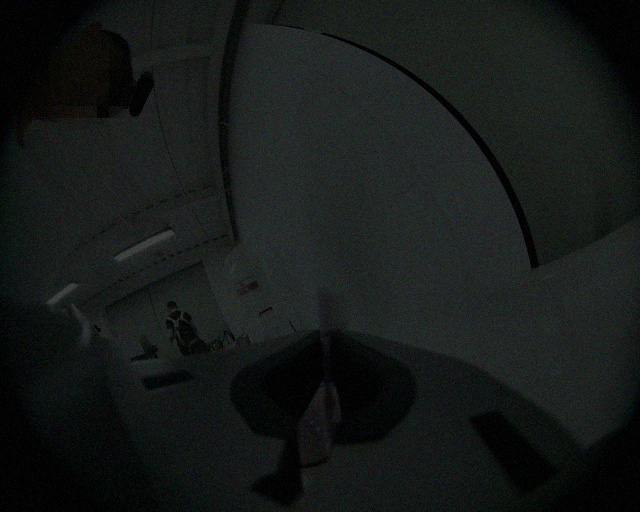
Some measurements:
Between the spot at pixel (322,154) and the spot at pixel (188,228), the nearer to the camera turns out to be the spot at pixel (322,154).
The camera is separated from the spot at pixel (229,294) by 316.3 cm.
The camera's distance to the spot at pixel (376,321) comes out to 40.6 cm.
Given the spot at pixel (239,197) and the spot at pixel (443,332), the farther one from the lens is the spot at pixel (239,197).
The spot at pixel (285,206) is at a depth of 62.9 cm.
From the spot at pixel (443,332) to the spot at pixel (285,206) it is 66.3 cm.
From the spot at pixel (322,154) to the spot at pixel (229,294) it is 380.0 cm.
